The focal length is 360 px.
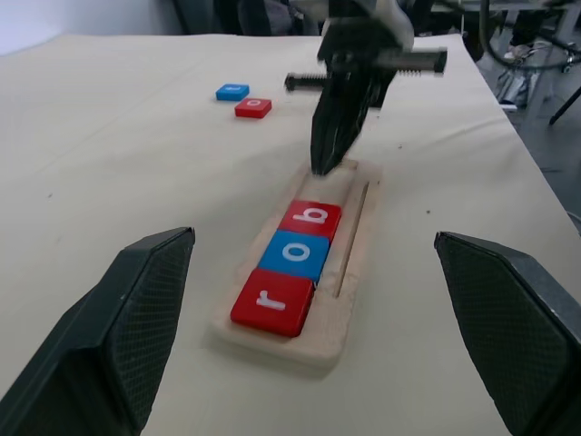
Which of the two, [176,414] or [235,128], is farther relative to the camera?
[235,128]

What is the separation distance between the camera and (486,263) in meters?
0.078

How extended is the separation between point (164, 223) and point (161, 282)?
0.521 feet

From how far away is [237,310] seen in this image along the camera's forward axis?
0.148 meters

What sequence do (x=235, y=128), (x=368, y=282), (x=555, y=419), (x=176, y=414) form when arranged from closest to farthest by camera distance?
(x=555, y=419) < (x=176, y=414) < (x=368, y=282) < (x=235, y=128)

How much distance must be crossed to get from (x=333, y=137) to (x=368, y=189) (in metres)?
0.039

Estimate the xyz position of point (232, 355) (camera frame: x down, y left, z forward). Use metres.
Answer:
(0.057, 0.025, 0.150)

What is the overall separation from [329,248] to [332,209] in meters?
0.030

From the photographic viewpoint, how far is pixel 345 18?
0.678ft

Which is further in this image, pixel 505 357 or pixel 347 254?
pixel 347 254

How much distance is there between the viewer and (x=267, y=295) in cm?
15.4

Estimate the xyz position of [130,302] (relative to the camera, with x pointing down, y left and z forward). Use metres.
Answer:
(0.014, 0.028, 0.062)

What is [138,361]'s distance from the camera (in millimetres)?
65

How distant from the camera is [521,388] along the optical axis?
2.59 inches

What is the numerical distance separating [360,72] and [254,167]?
0.326ft

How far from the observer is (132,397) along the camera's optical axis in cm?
6.3

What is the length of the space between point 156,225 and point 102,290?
6.57 inches

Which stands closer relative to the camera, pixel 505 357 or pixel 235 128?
pixel 505 357

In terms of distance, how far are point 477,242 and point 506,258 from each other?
0.044 ft

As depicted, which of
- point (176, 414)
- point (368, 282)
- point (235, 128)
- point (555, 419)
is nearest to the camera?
point (555, 419)

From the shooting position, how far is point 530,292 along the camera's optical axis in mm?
64

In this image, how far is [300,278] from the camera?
0.533 feet

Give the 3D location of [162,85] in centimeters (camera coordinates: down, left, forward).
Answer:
(-17.9, 17.0, 47.0)
